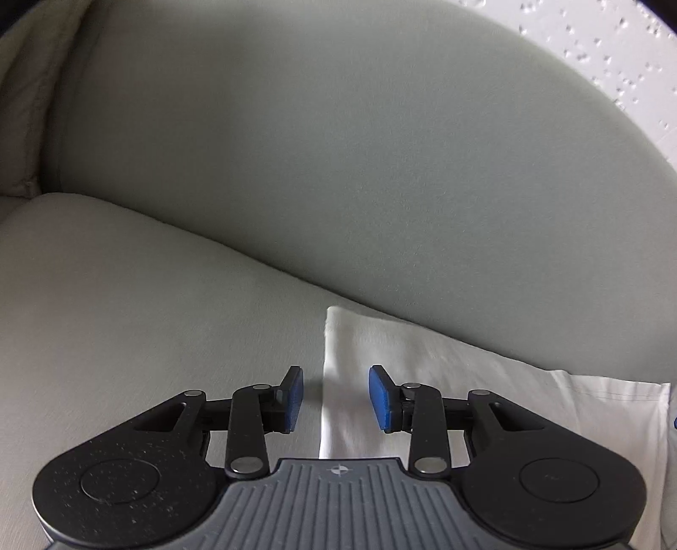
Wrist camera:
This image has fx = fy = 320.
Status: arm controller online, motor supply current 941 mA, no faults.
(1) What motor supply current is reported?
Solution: 941 mA
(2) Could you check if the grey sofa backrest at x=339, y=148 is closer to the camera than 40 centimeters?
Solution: Yep
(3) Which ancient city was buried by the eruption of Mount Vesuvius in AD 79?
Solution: Pompeii was buried by the eruption.
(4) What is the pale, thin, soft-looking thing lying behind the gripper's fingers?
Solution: It looks like a piece of white cloth.
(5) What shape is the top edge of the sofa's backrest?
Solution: It is a smooth curve that slopes down to the right.
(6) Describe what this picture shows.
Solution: A black gripper with blue-tipped fingers is in front of a grey sofa with a piece of white cloth lying on it, and part of a textured white wall shows at the top right.
